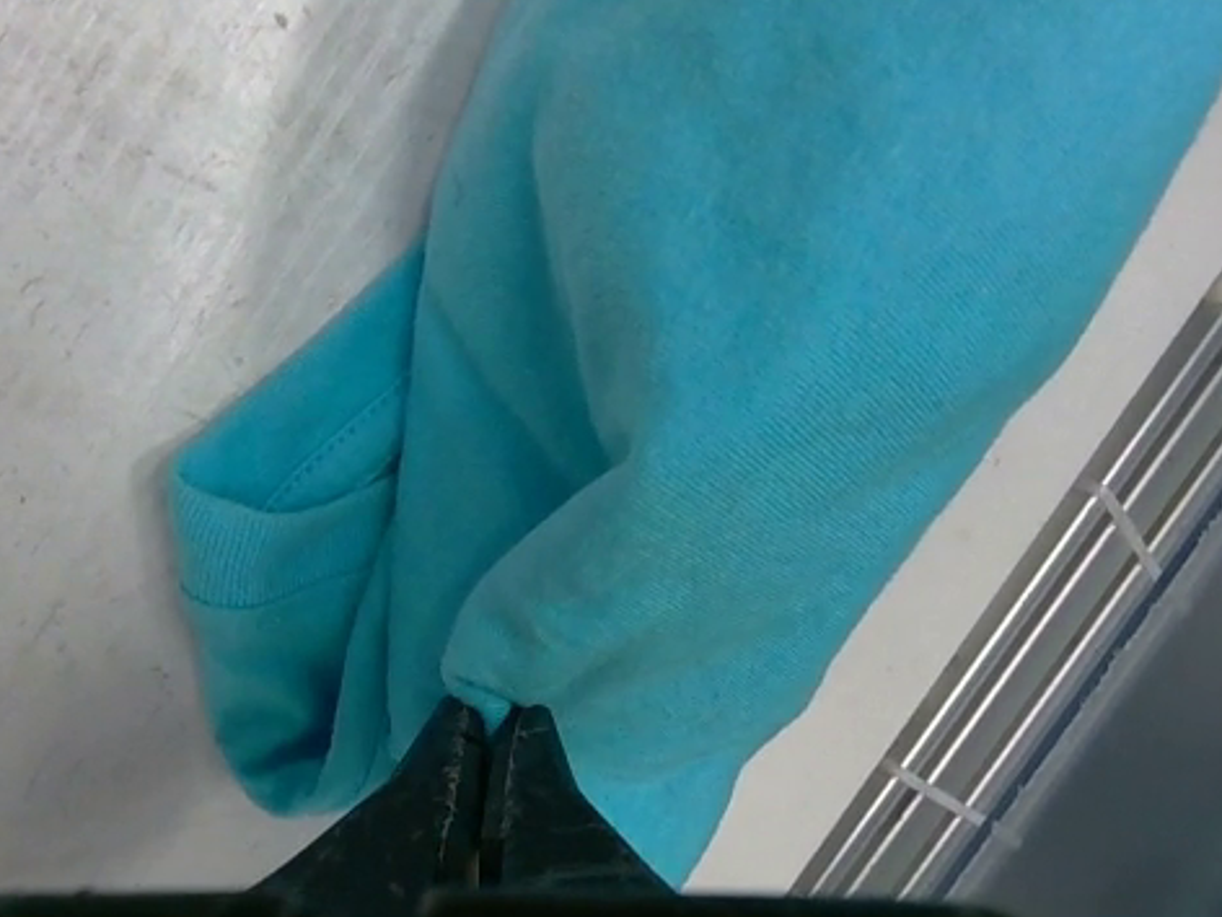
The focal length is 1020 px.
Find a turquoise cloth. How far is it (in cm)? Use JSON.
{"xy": [767, 239], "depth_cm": 10.8}
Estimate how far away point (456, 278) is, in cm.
14.6
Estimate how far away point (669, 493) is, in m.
0.11
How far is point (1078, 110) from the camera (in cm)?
10.3
